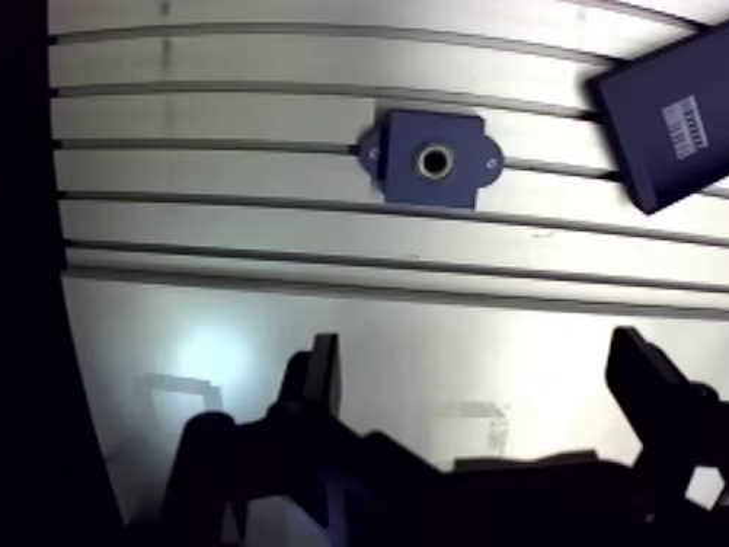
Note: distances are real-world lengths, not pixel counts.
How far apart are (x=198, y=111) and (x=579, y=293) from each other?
38.3 cm

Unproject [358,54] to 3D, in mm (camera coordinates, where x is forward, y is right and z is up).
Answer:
(425, -5, 176)

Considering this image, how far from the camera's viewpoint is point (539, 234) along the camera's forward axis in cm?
48.1

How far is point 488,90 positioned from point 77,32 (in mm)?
367

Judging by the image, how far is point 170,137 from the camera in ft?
1.499

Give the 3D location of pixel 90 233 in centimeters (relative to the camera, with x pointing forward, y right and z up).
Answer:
(49.6, -26.6, 3.9)

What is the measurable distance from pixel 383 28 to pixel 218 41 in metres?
0.136

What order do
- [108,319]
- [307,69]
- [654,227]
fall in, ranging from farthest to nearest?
[108,319]
[654,227]
[307,69]

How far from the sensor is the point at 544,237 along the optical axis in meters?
0.482

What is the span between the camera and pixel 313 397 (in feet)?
0.424

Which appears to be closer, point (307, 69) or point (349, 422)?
point (307, 69)

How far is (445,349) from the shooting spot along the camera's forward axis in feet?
1.698

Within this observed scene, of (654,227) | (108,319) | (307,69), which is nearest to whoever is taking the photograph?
(307,69)

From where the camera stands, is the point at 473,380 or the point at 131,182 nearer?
the point at 131,182

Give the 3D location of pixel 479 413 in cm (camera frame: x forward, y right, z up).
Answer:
(54.7, 11.6, -14.3)

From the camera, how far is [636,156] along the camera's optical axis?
0.419 meters

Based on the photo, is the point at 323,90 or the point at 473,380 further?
the point at 473,380

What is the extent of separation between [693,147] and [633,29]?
4.73 inches

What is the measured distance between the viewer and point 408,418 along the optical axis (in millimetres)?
550

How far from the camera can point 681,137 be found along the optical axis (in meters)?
0.430

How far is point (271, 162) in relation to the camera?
0.465 m

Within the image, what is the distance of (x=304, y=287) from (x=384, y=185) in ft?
0.408

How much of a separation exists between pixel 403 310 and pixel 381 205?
9.6 centimetres
